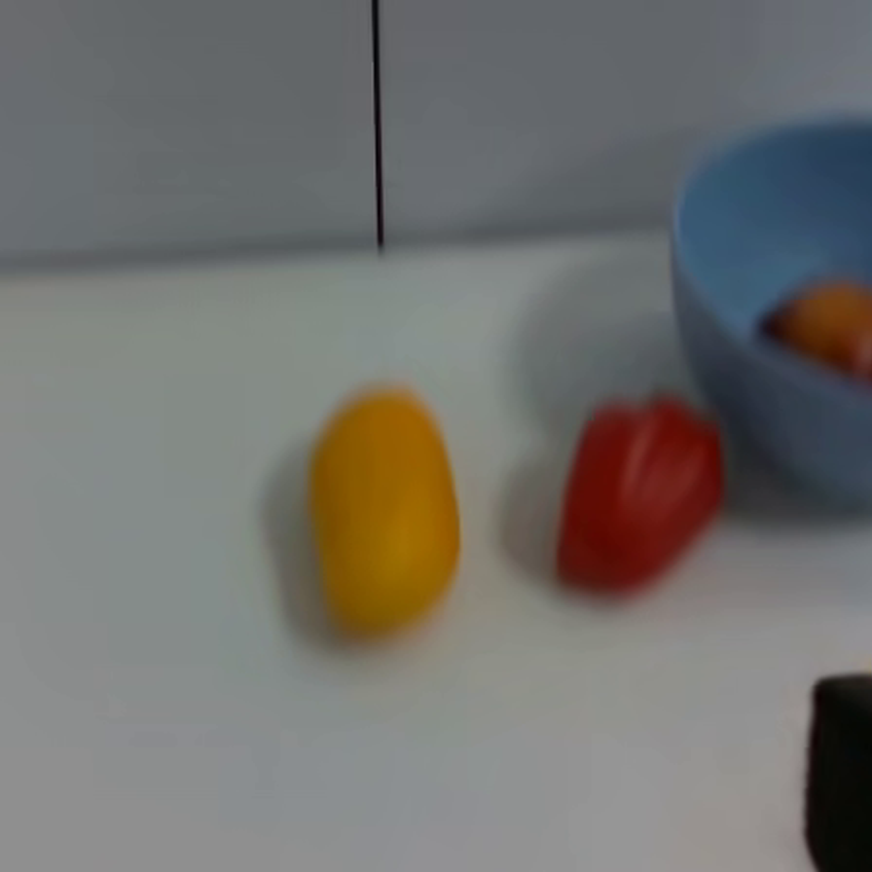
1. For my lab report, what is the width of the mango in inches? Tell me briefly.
Looks like 2.2 in.
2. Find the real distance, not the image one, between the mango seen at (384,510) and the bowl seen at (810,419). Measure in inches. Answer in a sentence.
They're about 6.1 in apart.
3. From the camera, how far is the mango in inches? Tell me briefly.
Approximately 16.7 in.
